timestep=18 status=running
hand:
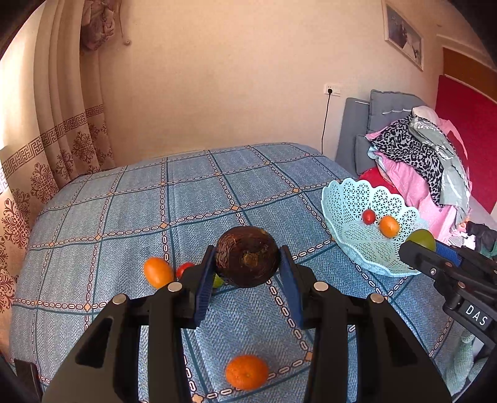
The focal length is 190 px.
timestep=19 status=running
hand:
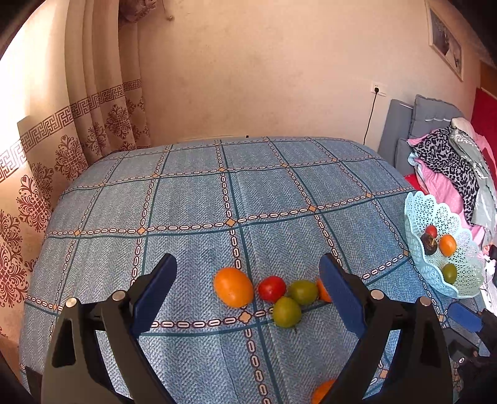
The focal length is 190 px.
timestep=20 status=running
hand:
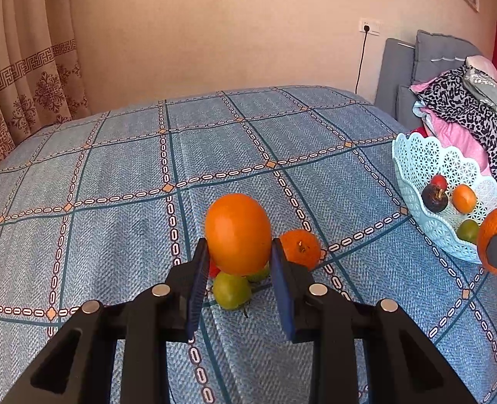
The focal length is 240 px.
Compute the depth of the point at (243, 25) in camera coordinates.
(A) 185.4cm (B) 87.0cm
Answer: (B) 87.0cm
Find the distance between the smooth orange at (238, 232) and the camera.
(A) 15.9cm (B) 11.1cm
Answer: (B) 11.1cm
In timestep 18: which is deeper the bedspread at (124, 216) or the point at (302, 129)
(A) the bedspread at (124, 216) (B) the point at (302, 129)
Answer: (B) the point at (302, 129)
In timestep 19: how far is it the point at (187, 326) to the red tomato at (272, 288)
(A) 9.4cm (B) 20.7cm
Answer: (A) 9.4cm
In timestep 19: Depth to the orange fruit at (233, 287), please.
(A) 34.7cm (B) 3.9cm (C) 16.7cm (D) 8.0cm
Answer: (C) 16.7cm
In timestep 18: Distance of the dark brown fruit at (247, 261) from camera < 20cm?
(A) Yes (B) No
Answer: (A) Yes
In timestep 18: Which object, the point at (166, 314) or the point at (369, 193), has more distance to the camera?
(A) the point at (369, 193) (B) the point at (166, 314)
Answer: (A) the point at (369, 193)
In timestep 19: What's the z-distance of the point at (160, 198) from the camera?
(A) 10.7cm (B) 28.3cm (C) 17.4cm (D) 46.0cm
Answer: (B) 28.3cm
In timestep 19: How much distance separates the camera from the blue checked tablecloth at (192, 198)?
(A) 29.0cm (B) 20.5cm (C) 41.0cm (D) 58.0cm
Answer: (A) 29.0cm
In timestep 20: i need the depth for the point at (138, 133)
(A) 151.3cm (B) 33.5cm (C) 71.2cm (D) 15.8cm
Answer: (B) 33.5cm
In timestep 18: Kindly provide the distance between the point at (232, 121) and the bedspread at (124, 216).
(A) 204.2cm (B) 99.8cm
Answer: (B) 99.8cm
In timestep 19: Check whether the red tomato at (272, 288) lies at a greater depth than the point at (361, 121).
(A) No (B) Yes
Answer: (A) No
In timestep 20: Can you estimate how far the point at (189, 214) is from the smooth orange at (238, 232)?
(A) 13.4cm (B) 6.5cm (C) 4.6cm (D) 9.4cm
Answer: (A) 13.4cm
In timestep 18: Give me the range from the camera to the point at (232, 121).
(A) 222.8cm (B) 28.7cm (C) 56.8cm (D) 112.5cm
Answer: (D) 112.5cm
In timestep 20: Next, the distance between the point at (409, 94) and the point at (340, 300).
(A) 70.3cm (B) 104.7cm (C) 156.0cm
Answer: (C) 156.0cm
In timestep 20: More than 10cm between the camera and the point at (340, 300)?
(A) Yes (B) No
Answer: (B) No
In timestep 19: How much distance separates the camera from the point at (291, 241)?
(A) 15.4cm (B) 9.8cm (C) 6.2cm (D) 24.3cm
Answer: (D) 24.3cm
